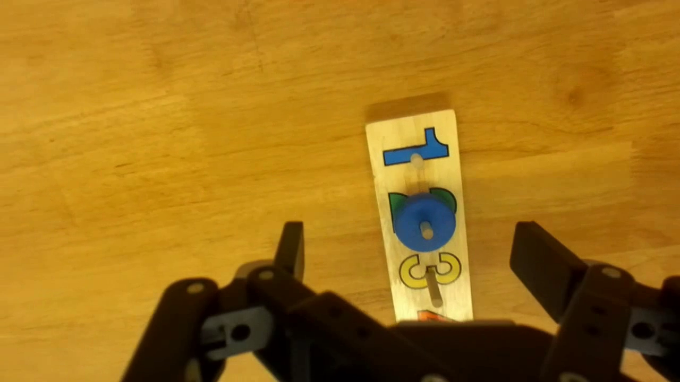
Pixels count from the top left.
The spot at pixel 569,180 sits 10 inches from the camera.
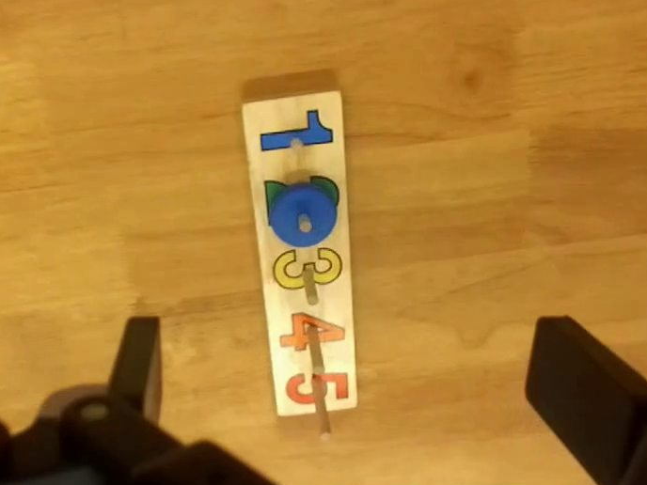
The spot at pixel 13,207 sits 15 inches from the camera.
